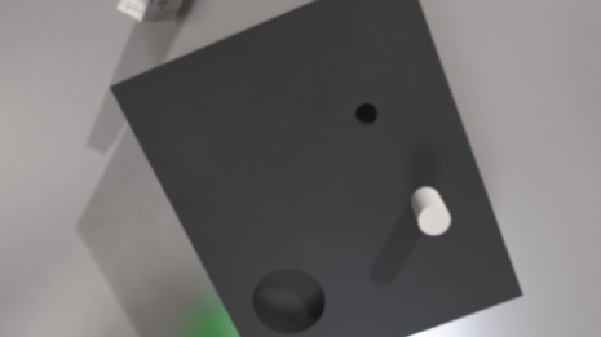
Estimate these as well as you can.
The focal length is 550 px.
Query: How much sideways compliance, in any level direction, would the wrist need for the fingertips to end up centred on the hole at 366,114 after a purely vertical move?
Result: 3.5 cm.
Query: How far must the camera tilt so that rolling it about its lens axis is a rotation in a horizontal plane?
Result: 16 deg.
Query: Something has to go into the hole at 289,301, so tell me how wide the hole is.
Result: 2.7 cm.
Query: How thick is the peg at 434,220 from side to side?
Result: 1.0 cm.
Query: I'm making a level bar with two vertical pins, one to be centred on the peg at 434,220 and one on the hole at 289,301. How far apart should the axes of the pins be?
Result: 6.3 cm.
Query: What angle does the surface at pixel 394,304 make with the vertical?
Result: 90 deg.
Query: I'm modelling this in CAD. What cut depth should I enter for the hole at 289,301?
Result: 0.8 cm.
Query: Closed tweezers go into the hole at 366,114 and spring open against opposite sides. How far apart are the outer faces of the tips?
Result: 0.8 cm.
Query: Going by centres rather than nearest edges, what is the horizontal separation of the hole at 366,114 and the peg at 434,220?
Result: 3.8 cm.
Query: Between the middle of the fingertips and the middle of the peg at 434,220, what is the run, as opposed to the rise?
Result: 3.2 cm.
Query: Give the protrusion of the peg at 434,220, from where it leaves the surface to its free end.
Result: 1.9 cm.
